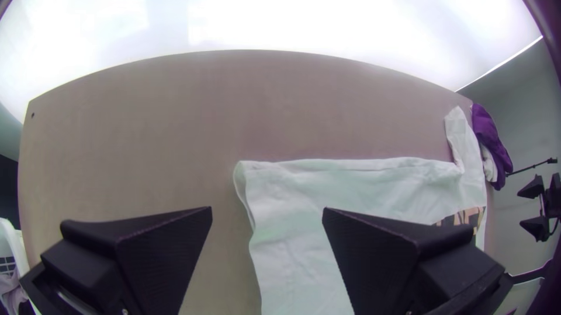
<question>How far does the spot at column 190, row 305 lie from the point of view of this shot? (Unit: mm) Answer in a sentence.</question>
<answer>The camera sees the spot at column 190, row 305 at a depth of 126 mm.</answer>
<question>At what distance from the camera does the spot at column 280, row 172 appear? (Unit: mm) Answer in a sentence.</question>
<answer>The spot at column 280, row 172 lies at roughly 171 mm from the camera.</answer>
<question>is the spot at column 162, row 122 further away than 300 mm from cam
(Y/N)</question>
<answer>N</answer>
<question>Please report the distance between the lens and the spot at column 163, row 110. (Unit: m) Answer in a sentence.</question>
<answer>Seen from the camera, the spot at column 163, row 110 lies at a depth of 0.156 m.</answer>
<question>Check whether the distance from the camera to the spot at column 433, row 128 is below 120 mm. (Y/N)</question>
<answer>N</answer>
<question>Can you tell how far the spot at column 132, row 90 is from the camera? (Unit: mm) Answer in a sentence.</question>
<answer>The distance between the lens and the spot at column 132, row 90 is 152 mm.</answer>
